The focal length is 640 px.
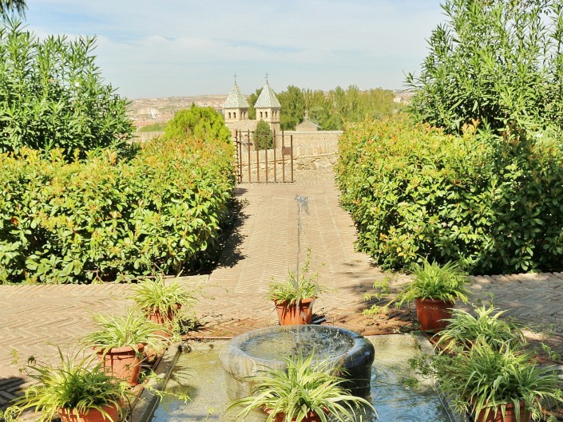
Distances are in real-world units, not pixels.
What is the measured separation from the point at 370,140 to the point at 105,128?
15.0ft

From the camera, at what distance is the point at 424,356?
16.1 feet

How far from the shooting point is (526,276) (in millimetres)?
7964

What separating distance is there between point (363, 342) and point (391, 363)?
65cm

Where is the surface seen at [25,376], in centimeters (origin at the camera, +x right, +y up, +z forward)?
(-213, -137, 537)

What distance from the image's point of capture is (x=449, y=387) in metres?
4.16

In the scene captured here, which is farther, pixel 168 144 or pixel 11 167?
pixel 168 144

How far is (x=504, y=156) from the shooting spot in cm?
813

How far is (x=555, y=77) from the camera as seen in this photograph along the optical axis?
11501 millimetres

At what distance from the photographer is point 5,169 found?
850 centimetres

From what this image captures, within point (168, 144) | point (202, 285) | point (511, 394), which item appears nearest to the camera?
point (511, 394)

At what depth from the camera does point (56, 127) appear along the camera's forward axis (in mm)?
10709

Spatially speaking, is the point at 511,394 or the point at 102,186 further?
the point at 102,186

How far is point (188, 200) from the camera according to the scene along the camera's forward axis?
8586mm

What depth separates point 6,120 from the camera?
10514mm

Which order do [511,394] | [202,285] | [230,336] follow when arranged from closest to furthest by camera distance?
[511,394] → [230,336] → [202,285]

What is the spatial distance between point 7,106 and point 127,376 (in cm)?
706

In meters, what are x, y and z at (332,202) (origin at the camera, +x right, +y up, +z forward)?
(1.25, 0.21, 15.73)

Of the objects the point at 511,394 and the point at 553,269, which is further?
the point at 553,269

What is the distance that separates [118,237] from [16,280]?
159 centimetres

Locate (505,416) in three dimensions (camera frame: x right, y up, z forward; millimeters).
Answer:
(1362, -1246, 3833)

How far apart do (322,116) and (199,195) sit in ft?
209

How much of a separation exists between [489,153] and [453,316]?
3.08m
